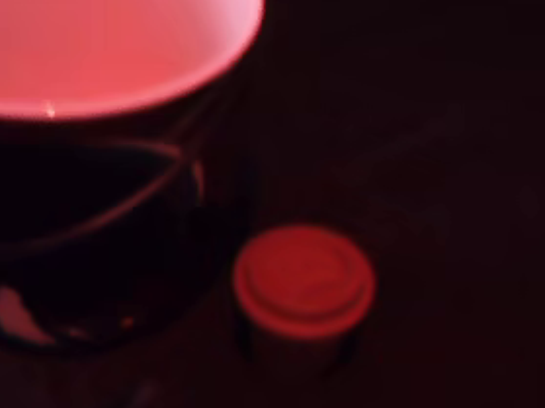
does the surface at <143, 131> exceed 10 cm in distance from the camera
yes
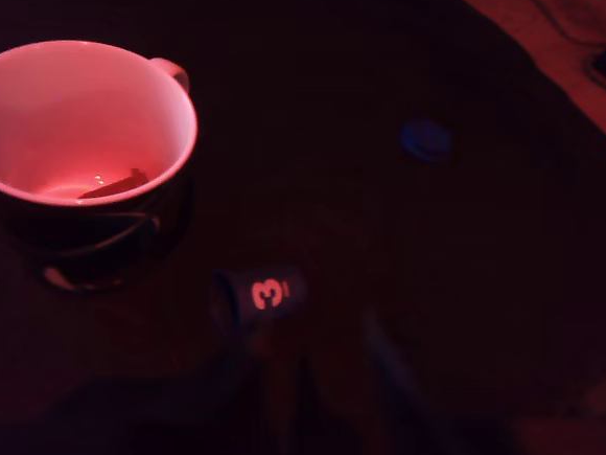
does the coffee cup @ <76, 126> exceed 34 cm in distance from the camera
no
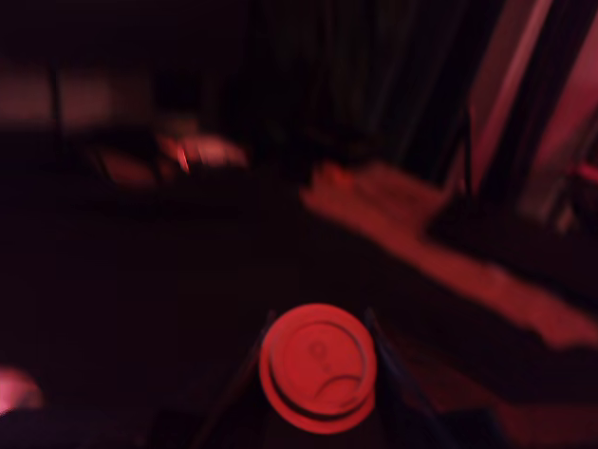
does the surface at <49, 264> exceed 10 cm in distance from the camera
yes
